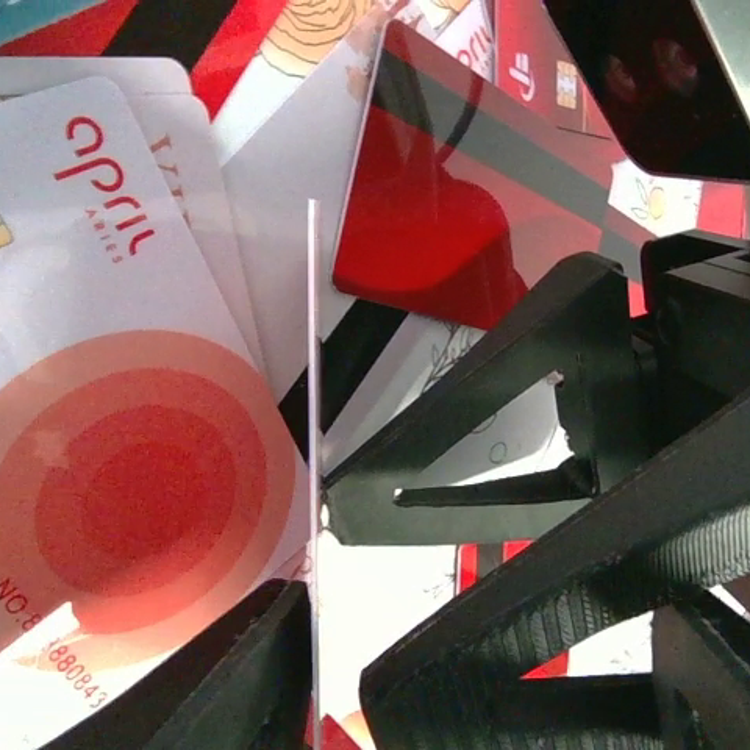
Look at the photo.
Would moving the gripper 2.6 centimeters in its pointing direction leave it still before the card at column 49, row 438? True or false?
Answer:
False
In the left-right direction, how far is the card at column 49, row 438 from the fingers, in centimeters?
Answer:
Maybe 6.4 centimeters to the left.
